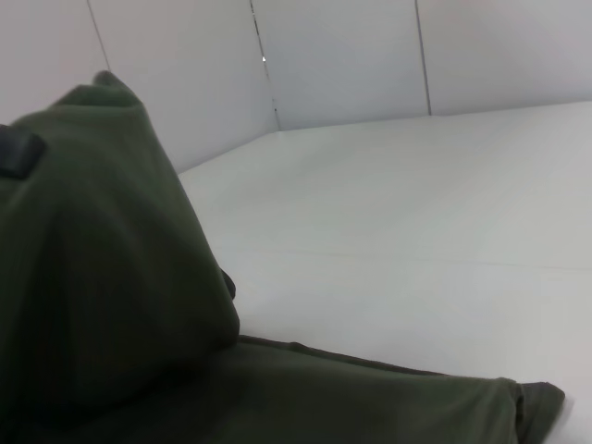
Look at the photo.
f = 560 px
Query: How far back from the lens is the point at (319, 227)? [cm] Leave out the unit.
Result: 62.8
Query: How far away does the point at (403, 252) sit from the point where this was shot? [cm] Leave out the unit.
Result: 51.0
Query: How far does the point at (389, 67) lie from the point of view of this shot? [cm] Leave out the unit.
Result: 105.7
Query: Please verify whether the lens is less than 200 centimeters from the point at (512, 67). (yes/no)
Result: yes
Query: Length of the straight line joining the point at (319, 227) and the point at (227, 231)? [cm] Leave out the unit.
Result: 12.7
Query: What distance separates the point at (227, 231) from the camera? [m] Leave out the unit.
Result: 0.687
